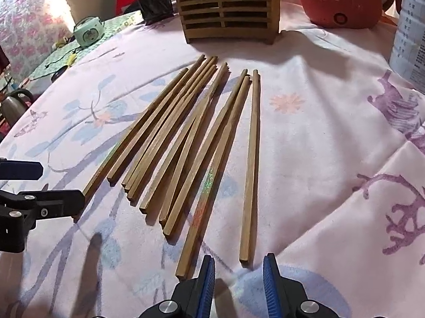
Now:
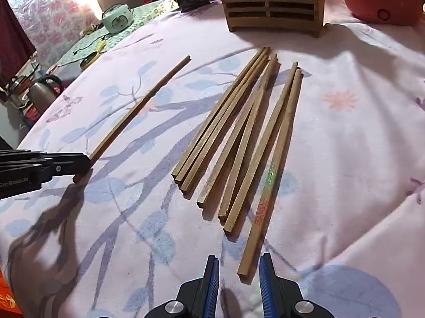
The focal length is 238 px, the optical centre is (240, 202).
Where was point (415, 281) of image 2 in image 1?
[365, 278]
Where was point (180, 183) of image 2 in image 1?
[127, 191]
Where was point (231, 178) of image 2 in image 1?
[172, 184]
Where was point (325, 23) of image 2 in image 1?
[281, 30]
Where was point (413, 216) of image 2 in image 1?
[360, 211]
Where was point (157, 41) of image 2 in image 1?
[119, 55]
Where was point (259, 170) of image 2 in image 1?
[199, 175]
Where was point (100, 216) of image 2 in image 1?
[58, 225]
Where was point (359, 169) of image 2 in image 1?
[300, 168]
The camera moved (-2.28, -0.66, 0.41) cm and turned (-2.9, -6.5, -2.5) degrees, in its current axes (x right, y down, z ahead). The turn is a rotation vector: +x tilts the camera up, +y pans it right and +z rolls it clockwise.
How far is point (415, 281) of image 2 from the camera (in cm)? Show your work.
In image 1: (365, 278)
Lens distortion: too large to triangulate
Depth by eye ≈ 11.3 cm
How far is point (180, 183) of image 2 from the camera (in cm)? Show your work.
In image 1: (127, 191)
Lens distortion: too large to triangulate
Depth by eye ≈ 17.4 cm
